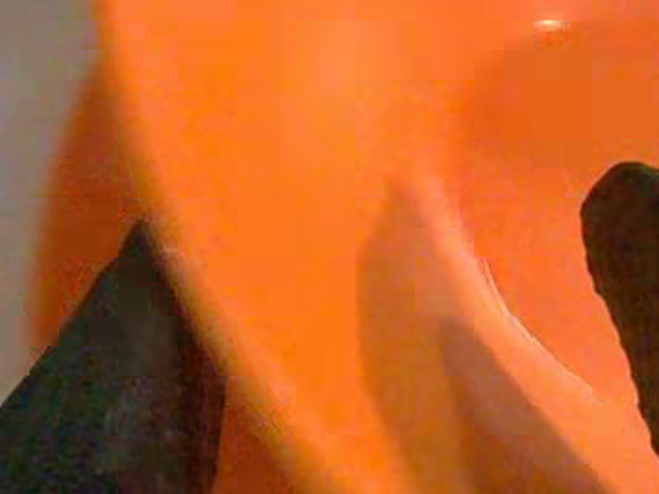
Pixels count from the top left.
- depth at pixel [609, 219]: 0.096 m
- est. distance pixel [519, 184] to pixel [34, 411]: 0.107 m
- pixel [360, 234] depth estimate: 0.113 m
- depth to pixel [519, 150]: 0.151 m
- depth of pixel [515, 321]: 0.134 m
- farther from viewpoint pixel [519, 184] vs pixel [34, 411]: pixel [519, 184]
- distance from camera to pixel [602, 21]: 0.168 m
